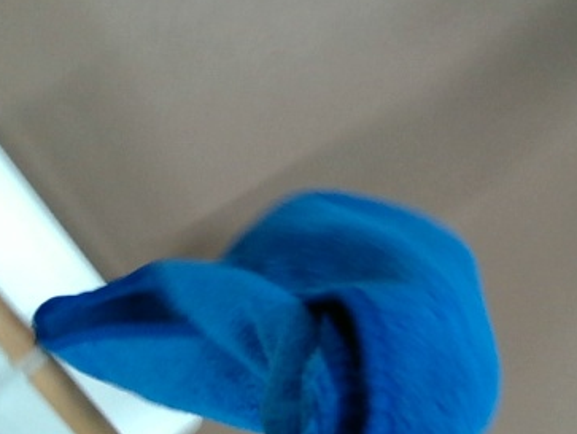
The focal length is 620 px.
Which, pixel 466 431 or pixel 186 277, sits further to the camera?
pixel 186 277

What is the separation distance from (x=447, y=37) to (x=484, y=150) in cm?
9.1

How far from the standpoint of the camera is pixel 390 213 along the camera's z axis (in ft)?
0.441

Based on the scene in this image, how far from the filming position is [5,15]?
1.188ft

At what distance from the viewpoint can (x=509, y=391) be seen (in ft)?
1.633

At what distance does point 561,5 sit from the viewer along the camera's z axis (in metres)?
0.465

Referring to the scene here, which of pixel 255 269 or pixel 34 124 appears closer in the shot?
pixel 255 269

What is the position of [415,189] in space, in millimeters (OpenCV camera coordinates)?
(94, -20, 449)

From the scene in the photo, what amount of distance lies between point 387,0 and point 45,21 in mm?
220

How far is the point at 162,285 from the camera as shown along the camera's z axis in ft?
0.621

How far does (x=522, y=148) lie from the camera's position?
1.547 feet

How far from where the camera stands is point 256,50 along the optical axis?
40.3 cm

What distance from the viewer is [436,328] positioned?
4.07 inches

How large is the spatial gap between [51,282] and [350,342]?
0.315 m

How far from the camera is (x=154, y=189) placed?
0.398 m

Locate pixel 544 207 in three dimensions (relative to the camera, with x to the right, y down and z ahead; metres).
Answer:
(0.210, -0.008, 0.485)

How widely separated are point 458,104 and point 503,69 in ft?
0.160

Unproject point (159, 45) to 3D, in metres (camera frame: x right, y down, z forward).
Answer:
(-0.079, -0.106, 0.387)

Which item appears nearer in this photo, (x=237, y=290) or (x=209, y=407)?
(x=237, y=290)

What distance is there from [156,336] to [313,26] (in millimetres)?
314

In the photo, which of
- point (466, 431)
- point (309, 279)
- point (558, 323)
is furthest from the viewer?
point (558, 323)

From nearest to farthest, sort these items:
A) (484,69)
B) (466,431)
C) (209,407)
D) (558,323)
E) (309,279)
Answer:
(466,431)
(309,279)
(209,407)
(484,69)
(558,323)

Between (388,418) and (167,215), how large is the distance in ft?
1.052
